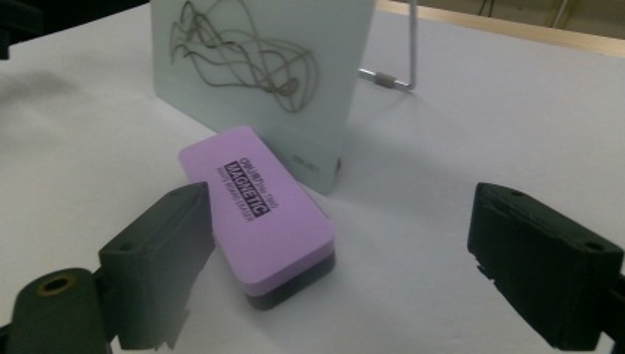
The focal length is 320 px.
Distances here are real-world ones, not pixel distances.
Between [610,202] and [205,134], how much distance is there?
0.896 ft

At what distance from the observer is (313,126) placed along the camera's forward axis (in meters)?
0.19

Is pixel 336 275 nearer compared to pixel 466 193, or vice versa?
pixel 336 275

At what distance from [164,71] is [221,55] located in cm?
8.8

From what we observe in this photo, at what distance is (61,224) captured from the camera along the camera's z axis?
20.1 centimetres

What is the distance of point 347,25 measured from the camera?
16.2 cm

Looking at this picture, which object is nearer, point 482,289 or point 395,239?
point 482,289

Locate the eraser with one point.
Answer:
(254,207)

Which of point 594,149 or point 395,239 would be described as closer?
point 395,239

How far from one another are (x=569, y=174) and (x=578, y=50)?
185 mm

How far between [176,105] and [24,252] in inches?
6.10

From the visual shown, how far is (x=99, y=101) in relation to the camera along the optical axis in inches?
12.12

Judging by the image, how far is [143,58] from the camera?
0.37 metres

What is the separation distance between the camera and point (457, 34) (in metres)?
0.35

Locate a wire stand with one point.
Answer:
(386, 80)

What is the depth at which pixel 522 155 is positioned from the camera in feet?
0.70

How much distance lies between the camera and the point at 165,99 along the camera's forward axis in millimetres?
296

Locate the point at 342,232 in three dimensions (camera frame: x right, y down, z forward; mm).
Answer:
(18, 32, 183)

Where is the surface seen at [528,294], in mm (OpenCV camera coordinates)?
(51, 28, 75)
